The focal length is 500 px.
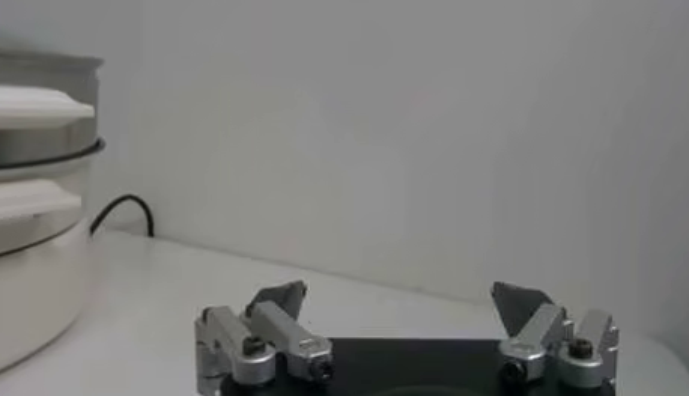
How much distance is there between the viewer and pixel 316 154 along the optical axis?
0.578m

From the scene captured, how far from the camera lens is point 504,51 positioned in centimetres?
49.5

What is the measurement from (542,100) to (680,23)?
0.467 feet

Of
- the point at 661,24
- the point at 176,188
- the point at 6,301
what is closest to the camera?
the point at 6,301

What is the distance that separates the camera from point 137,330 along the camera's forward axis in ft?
1.447

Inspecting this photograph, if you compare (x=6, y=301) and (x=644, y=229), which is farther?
(x=644, y=229)

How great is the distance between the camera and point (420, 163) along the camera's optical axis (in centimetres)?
54.4

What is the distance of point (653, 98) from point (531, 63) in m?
0.121

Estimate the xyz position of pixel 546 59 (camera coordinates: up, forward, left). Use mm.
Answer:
(139, 485, -204)

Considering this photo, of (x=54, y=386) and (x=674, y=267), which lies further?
(x=674, y=267)

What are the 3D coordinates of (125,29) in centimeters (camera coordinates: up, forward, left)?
(20.9, 62.5, 27.0)

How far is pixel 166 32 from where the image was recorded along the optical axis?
609mm

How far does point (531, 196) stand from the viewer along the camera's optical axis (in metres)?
0.515

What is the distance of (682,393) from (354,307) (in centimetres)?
30.4

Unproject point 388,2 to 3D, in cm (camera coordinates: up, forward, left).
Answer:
(20.8, 52.1, -4.8)

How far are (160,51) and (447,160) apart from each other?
1.220 ft

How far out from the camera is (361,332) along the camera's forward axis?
1.554ft

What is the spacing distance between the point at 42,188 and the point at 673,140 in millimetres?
535

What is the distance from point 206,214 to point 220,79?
0.552ft

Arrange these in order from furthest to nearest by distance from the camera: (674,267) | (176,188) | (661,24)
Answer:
(176,188), (674,267), (661,24)

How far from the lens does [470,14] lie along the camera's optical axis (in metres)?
0.498

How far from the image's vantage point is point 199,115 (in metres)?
0.614
